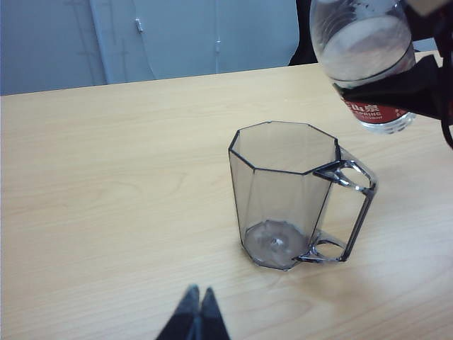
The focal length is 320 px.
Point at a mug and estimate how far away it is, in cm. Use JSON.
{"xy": [287, 164], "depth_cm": 27.5}
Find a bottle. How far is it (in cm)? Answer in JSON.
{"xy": [361, 37], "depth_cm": 23.4}
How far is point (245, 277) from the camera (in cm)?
26.2
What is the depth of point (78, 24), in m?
1.563
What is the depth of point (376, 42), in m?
0.234
